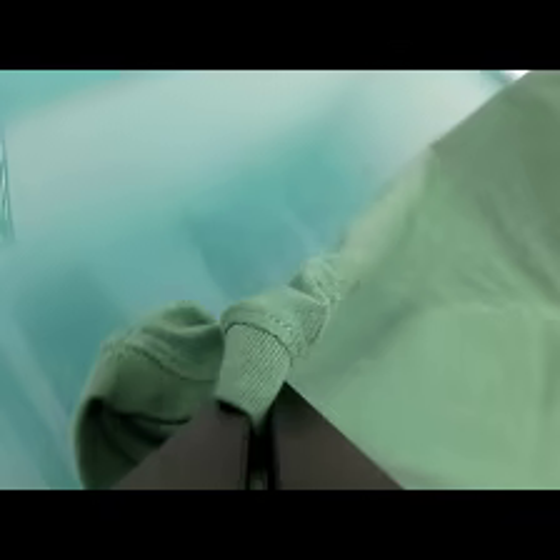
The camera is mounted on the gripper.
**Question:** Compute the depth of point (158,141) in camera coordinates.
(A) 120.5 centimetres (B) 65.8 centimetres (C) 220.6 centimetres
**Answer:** (B) 65.8 centimetres

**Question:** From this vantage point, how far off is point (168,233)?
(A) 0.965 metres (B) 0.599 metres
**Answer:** (B) 0.599 metres

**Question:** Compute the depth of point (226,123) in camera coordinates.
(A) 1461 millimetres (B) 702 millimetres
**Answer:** (B) 702 millimetres

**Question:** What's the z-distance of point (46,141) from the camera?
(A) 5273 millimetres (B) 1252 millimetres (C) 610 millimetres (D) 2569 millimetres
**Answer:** (C) 610 millimetres

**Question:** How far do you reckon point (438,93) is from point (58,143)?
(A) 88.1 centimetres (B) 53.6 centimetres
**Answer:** (B) 53.6 centimetres

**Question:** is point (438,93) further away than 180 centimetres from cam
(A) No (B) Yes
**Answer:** (A) No

